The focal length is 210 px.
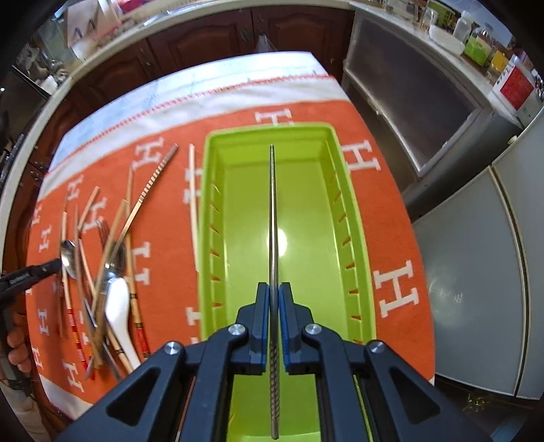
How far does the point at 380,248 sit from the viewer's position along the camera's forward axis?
0.595 feet

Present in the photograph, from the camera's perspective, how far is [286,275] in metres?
0.176

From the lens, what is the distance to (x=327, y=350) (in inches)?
2.57

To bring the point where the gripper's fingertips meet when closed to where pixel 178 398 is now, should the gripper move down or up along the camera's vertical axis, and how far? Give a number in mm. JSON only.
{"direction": "down", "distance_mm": 20}

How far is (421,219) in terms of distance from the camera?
0.525m

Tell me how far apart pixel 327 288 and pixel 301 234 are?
0.054 metres

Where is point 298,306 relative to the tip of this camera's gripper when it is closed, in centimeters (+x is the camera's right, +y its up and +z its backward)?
(1.2, 0.2, 3.2)

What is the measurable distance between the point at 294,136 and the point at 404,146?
49.3 cm

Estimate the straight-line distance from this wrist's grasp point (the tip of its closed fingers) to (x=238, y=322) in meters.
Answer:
0.046

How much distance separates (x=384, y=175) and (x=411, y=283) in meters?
0.121

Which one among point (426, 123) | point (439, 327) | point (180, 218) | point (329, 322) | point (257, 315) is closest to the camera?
point (257, 315)

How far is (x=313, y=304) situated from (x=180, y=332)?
0.125m

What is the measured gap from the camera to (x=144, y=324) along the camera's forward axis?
166mm

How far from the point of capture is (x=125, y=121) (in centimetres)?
26.0

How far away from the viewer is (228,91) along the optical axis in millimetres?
259

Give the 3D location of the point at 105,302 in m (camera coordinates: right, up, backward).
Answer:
(-0.173, -0.070, -0.156)

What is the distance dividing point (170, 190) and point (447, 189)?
638mm

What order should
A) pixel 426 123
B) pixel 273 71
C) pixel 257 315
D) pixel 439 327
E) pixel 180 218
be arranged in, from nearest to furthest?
pixel 257 315, pixel 180 218, pixel 273 71, pixel 426 123, pixel 439 327

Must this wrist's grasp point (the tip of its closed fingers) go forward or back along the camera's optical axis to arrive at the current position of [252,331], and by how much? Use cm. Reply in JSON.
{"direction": "back", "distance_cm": 5.2}

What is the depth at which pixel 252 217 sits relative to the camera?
19.3cm

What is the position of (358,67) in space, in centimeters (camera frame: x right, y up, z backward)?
(31.9, 62.1, -53.9)

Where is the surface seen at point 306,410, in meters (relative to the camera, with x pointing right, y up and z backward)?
(0.030, -0.159, -0.136)

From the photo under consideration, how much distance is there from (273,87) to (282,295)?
0.295 m

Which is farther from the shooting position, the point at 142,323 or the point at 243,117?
the point at 243,117

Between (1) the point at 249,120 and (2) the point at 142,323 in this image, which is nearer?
(2) the point at 142,323

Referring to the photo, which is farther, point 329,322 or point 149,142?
point 149,142

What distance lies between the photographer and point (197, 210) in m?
0.200
